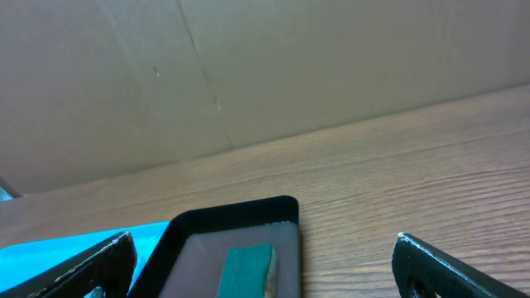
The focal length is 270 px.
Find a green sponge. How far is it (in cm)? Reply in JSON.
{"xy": [249, 268], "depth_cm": 28.9}
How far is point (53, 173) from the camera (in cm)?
74.2
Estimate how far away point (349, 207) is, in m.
0.368
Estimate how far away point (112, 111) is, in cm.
63.4
